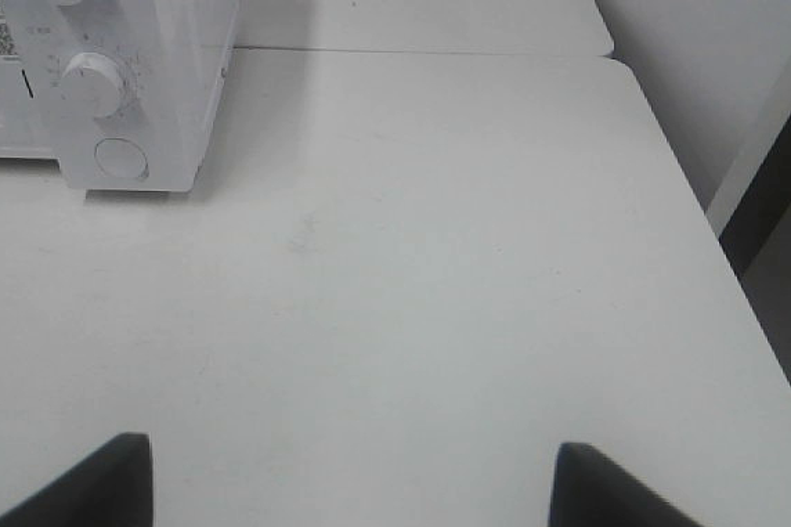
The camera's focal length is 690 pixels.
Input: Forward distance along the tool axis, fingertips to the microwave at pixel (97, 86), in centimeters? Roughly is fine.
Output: 36
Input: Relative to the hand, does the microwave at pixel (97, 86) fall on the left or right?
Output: left
